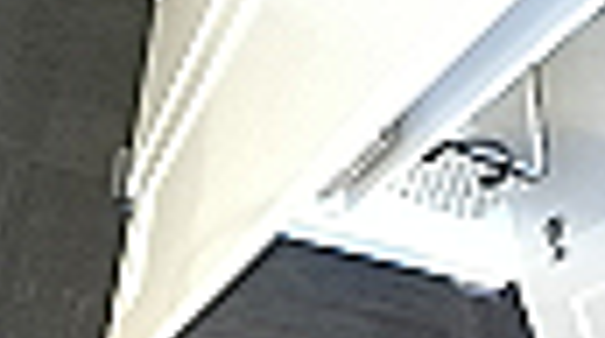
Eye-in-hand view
Are the camera and the point at (123, 116) more than 2 m apart? Return a boolean.
=> False
Estimate depth: the point at (17, 207). Use m. Answer in a sentence.
=> Along the camera's viewing axis, the point at (17, 207) is 0.985 m out.
farther from camera: the point at (24, 278) or the point at (137, 24)? Answer in a sentence.
=> Of the point at (24, 278) and the point at (137, 24), the one farther from the camera is the point at (137, 24).
What's the depth to the point at (66, 52) (m)? Answer in a sentence.
=> The z-distance from the camera to the point at (66, 52) is 1.200 m.
Say how far the point at (24, 278) is from the point at (355, 235). Use m. Answer in a sentence.
=> The distance separating the point at (24, 278) and the point at (355, 235) is roughly 0.605 m.
How far are the point at (355, 285) and the point at (66, 52) from each other (m)? Answer in a sentence.
=> As the crow flies, the point at (355, 285) to the point at (66, 52) is 0.718 m.
